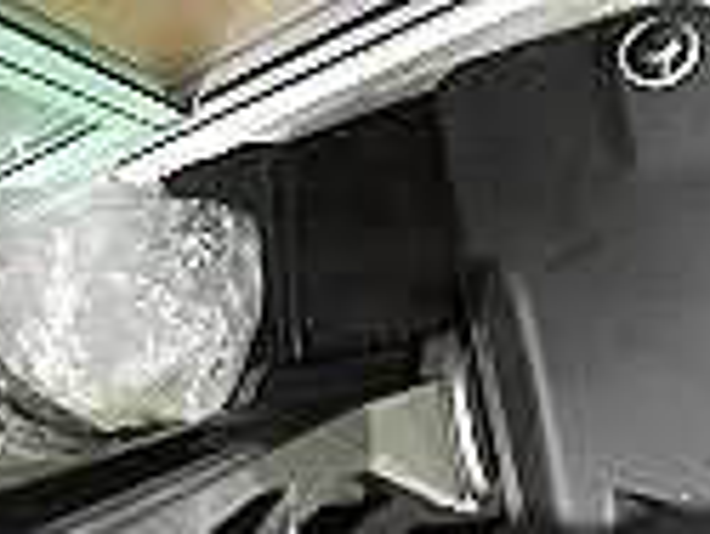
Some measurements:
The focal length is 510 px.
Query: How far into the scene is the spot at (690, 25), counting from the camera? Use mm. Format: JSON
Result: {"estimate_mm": 367}
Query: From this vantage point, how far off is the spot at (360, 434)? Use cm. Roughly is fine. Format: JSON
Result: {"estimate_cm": 24}
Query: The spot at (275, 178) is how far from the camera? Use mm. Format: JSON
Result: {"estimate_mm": 546}
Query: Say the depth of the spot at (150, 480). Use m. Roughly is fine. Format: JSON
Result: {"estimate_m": 0.15}
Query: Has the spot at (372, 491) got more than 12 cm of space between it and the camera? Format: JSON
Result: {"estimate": true}
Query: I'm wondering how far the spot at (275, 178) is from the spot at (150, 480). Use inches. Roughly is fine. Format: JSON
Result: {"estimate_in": 17}
